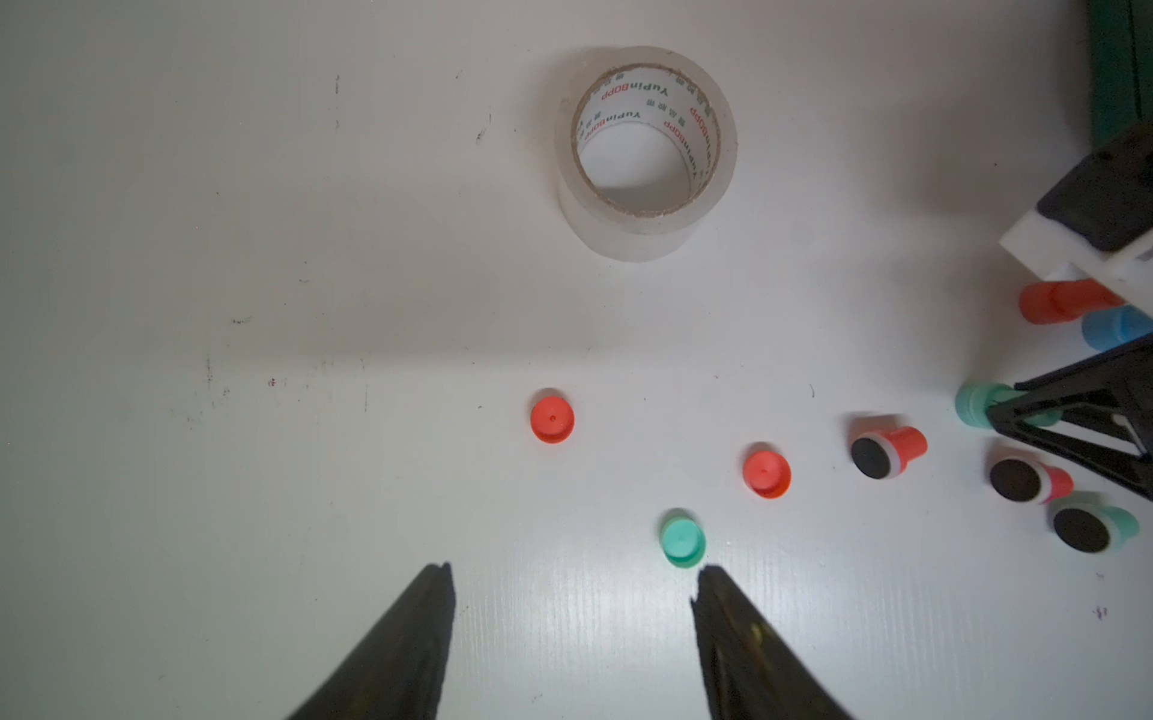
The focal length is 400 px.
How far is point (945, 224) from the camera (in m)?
0.261
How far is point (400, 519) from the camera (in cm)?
24.1
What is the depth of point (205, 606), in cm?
23.6
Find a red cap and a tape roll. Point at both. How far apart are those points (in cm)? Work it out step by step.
Red cap: at (550, 418), depth ≈ 24.4 cm
Tape roll: at (646, 86), depth ≈ 23.0 cm
Offset in the image plane ≈ 18.9 cm
Depth offset = 24.4 - 23.0 = 1.4 cm
Straight-line distance = sqrt(offset in the image plane^2 + depth offset^2) = sqrt(18.9^2 + 1.4^2) = 19.0 cm
